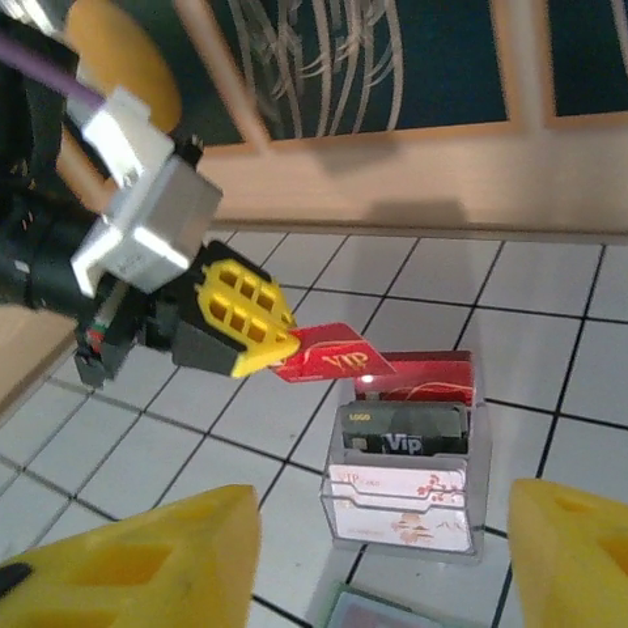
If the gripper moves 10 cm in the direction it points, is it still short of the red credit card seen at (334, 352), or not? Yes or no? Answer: yes
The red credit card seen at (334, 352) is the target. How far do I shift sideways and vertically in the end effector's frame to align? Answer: 2.2 cm left, 7.1 cm down
